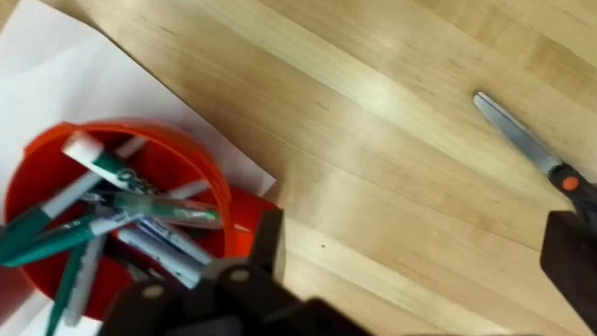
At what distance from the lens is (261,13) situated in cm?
32.5

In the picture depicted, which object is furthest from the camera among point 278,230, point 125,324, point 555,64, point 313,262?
point 313,262

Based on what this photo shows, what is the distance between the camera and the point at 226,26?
0.33 meters

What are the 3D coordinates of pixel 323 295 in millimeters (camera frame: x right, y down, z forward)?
(21, 107, 396)

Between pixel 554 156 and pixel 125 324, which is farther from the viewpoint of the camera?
pixel 554 156

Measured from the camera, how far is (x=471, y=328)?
0.40 meters

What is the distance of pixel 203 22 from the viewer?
0.33 m

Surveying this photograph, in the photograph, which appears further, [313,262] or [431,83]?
[313,262]

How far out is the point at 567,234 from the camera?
13.9 centimetres

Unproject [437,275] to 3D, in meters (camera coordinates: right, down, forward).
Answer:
(0.114, 0.089, 0.383)

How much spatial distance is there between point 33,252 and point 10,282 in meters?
0.09

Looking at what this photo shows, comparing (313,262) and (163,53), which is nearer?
(163,53)

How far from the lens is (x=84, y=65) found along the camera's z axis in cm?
34.2

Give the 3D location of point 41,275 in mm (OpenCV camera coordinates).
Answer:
(-166, 70, 316)

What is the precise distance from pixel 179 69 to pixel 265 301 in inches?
10.53

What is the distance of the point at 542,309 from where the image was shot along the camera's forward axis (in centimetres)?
38.7

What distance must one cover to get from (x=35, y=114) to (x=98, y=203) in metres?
0.09

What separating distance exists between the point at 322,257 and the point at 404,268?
67mm

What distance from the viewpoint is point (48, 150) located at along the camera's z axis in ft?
0.96

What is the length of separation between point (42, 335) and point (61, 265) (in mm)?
144

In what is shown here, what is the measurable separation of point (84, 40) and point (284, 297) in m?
0.30

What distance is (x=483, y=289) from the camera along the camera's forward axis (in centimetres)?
38.4

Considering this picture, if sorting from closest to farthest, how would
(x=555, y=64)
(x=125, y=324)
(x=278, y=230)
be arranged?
1. (x=125, y=324)
2. (x=278, y=230)
3. (x=555, y=64)
